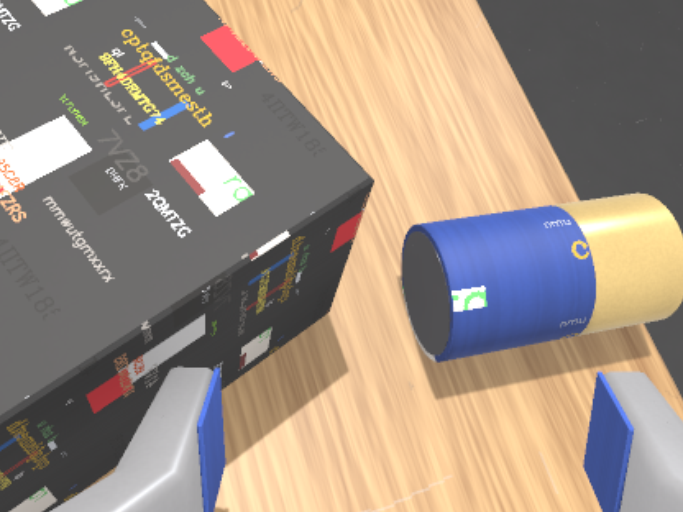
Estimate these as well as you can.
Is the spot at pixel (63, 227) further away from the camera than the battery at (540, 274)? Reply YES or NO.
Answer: NO
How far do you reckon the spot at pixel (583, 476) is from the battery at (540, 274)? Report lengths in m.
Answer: That's roughly 0.052 m.
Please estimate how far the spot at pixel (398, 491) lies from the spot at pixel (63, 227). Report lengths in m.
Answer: That's roughly 0.097 m.
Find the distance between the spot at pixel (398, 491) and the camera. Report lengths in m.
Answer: That's 0.178 m.
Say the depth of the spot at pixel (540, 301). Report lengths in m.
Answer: The spot at pixel (540, 301) sits about 0.174 m away.
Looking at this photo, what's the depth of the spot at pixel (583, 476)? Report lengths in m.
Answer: It's roughly 0.186 m from the lens.
